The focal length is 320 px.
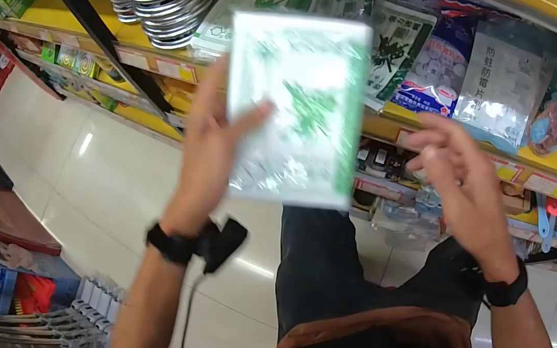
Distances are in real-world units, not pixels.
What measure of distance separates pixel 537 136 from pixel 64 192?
174.9cm

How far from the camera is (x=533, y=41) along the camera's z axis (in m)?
0.30

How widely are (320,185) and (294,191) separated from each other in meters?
0.03

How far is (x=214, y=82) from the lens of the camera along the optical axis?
0.29m

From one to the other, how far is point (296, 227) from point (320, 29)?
0.40 metres

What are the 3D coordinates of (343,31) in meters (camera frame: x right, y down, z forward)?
(0.060, -0.134, 0.272)

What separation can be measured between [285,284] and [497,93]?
0.46m

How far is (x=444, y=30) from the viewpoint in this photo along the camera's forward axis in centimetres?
36.4

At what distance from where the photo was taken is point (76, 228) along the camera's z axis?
1212 millimetres

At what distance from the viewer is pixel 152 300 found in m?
0.29

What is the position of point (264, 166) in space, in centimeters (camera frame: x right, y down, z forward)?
(-1.4, -0.7, 32.0)

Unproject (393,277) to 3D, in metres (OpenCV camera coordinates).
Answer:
(0.374, 0.358, 0.977)

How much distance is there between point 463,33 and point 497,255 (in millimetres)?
309

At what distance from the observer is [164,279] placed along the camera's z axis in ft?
0.98

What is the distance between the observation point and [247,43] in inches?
10.88

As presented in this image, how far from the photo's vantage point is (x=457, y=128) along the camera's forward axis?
26.5 cm

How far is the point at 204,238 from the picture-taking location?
12.63 inches
